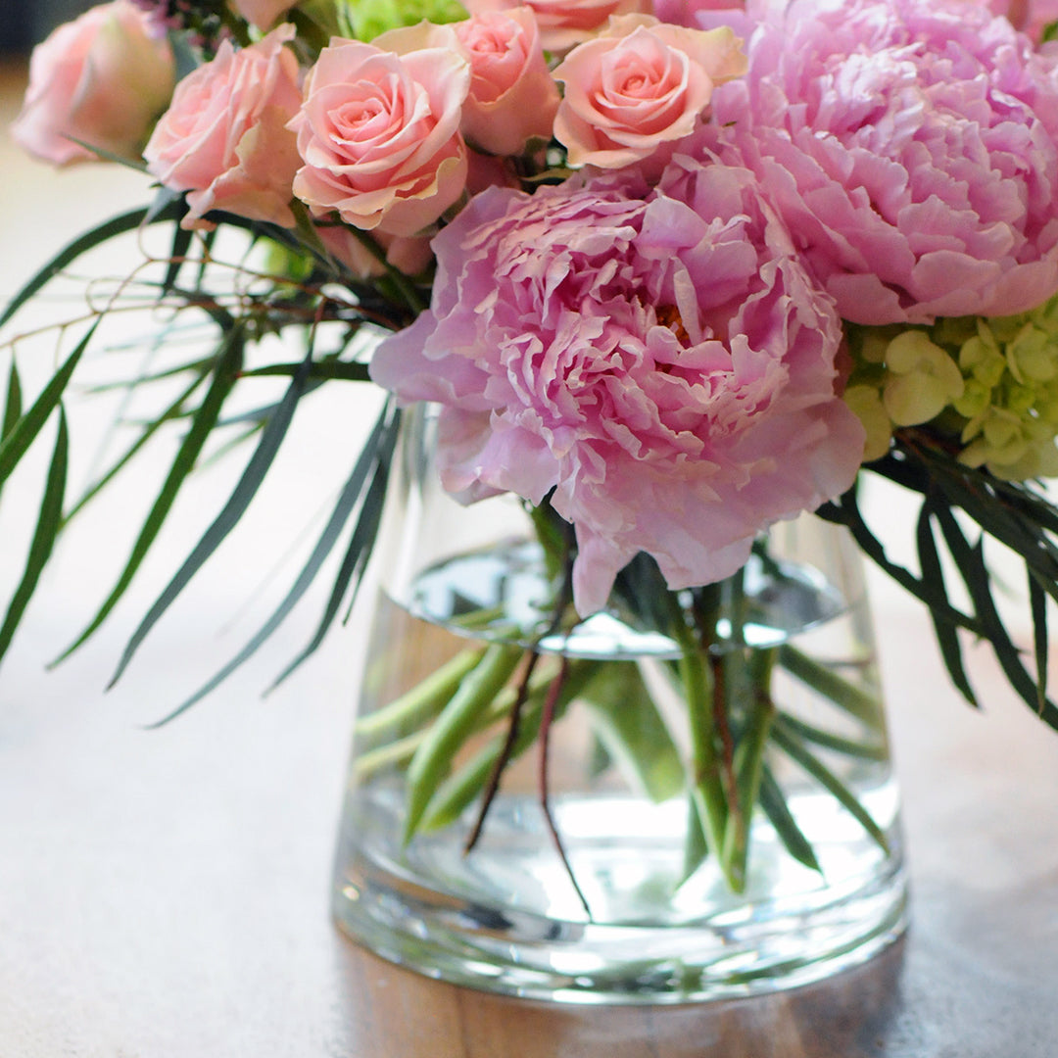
Width across the green stem @ (700,737), please. Answer: 0.6 cm
Longest visible extent of the dark green leaf @ (176,473)? Answer: 9.6 cm
Find the real distance, not the image one, between the green stem @ (700,737) and the clear glass vase @ (613,764). Answer: 2.6 cm
Teleop here, how wide is the clear glass vase @ (613,764) so I can set the jaws? Answer: 14.7 cm
What would the green leaf @ (225,513) measure tip to tip? Answer: 9.8 cm
What's the minimum gripper opening that fits around the pink peony bloom @ (634,366)? Answer: 10.6 cm
Of the pink peony bloom @ (634,366) and the vase base @ (613,946), which lies nearer to the camera? Answer: The pink peony bloom
